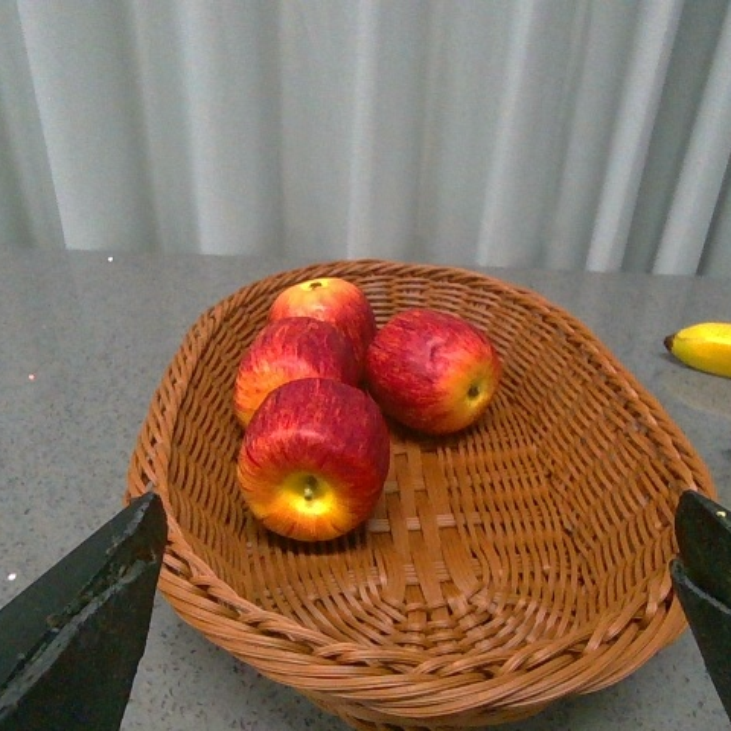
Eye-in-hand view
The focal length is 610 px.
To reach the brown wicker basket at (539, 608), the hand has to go right.
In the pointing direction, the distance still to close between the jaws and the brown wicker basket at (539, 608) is 3.5 in.
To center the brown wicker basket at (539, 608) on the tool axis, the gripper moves 2.6 in to the right and 5.4 in down.
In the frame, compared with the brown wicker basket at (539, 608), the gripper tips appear higher.
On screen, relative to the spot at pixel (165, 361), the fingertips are lower.
